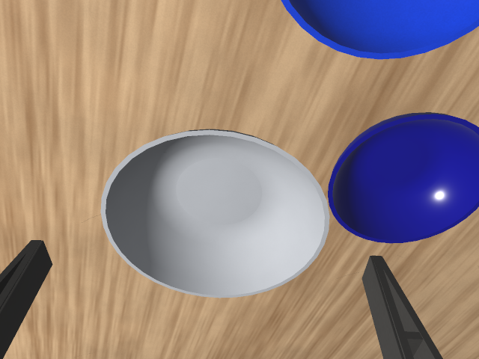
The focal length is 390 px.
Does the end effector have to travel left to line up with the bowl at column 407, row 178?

no

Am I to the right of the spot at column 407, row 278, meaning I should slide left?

no

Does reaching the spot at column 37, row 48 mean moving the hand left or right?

left

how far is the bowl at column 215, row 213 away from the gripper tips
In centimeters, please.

16.7 cm

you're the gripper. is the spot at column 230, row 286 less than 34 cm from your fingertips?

yes

